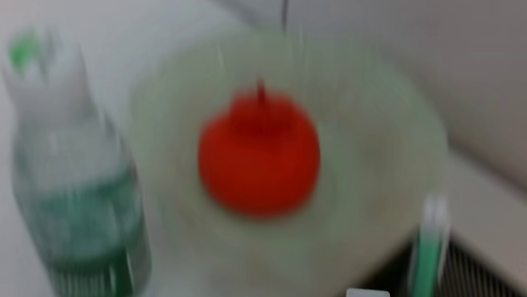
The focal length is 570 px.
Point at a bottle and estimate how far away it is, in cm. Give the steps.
Position in the image: (77, 195)
Opposite edges: (14, 195), (125, 148)
Size in pixels = √((125 - 14)² + (195 - 148)²) = 121 px
True size ≈ 5.6 cm
Depth = focal length · true size / size in pixels = 570 · 5.6 / 121 = 26.4 cm
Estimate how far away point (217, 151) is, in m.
0.383
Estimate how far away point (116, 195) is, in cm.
27.2
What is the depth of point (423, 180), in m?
0.369
